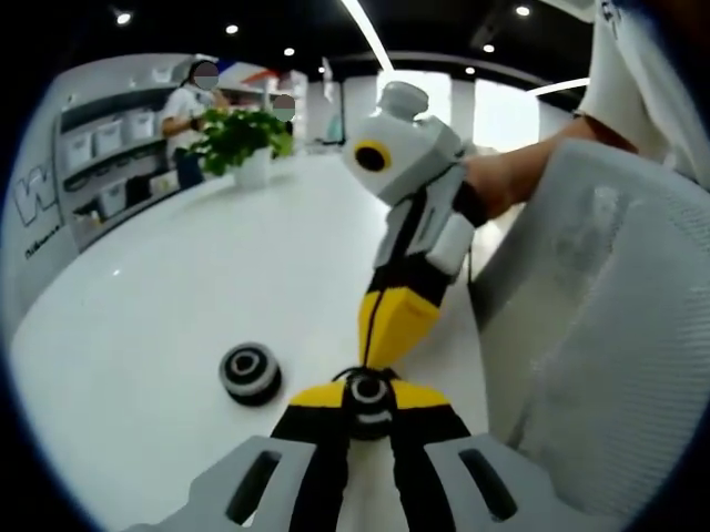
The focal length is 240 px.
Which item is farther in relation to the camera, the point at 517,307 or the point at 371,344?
the point at 517,307

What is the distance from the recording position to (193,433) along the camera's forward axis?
0.098m

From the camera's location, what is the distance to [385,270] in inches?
6.10

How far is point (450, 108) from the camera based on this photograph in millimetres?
3762

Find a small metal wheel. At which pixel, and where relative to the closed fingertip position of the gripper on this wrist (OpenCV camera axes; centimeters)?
[369,399], offset (0.1, 1.0, -0.2)

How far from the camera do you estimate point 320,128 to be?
433.2 centimetres

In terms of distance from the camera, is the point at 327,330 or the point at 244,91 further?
the point at 244,91

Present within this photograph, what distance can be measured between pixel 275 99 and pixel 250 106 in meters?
0.627

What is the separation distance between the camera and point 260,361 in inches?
5.24

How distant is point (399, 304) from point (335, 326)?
89mm

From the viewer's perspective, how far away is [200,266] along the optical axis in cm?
27.3

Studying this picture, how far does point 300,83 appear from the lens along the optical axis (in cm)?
329.8

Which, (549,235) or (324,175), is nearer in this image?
(549,235)

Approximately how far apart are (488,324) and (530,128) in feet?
18.564

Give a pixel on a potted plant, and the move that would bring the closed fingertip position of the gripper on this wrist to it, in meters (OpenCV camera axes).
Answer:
(239, 139), offset (-0.375, -0.460, 0.444)

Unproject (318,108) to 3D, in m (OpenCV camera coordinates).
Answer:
(-0.926, -3.510, 4.113)

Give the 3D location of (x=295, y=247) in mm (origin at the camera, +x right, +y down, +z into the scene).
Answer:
(-89, -32, 306)

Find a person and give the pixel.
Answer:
(183, 111)

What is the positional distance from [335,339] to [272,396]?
67 mm

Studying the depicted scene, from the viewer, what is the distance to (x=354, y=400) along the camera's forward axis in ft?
0.371
